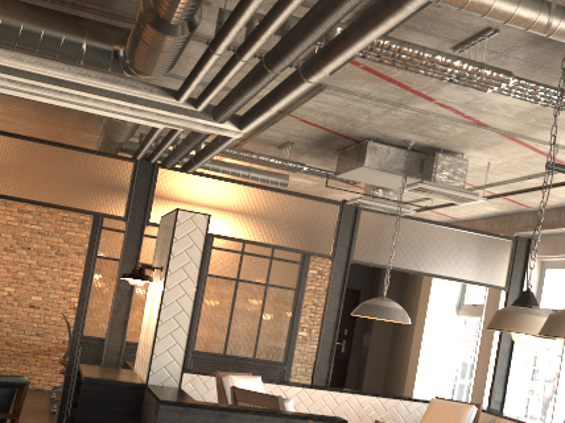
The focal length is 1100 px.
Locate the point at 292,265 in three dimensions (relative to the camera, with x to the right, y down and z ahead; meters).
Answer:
(0.12, 0.60, 12.95)

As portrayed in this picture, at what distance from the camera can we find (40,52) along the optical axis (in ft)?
24.0

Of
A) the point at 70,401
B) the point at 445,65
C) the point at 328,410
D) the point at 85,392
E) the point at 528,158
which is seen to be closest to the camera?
the point at 445,65

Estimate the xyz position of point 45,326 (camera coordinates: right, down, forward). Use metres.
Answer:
(-2.93, 1.55, 16.13)

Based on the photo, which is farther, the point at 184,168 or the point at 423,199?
the point at 423,199

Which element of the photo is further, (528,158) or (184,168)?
(184,168)

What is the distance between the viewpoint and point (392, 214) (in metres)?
12.1

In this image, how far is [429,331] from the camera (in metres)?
15.8

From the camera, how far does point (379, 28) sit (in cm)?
476

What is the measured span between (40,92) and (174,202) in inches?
131

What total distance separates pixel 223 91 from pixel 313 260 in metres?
7.76

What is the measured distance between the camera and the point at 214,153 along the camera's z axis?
32.4ft

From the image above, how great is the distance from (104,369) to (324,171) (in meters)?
2.97

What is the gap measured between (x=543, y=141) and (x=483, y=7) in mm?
3927

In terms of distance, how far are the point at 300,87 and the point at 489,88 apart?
101 centimetres

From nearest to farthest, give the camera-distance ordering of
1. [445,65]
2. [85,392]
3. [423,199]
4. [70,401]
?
[445,65]
[85,392]
[70,401]
[423,199]

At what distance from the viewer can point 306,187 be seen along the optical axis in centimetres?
1469

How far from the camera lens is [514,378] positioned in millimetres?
13045

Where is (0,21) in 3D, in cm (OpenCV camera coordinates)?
(-148, -104, 720)

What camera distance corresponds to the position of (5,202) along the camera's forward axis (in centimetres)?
1614

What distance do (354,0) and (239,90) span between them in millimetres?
2562

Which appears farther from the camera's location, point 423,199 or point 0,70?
point 423,199

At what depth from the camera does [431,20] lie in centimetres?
591
